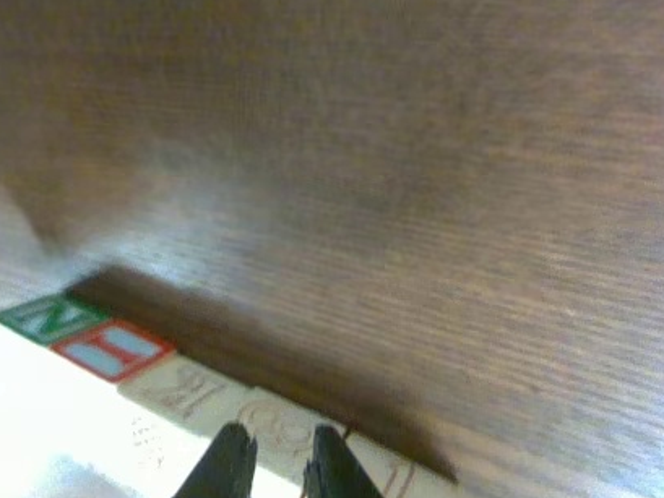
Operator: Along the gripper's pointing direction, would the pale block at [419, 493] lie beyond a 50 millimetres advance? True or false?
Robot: false
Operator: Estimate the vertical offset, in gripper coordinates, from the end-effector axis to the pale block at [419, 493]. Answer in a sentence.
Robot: The gripper's vertical error to the pale block at [419, 493], expressed in its own frame, is 37 millimetres down.
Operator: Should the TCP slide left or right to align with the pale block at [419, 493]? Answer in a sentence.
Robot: To center on the pale block at [419, 493], the arm must translate right.
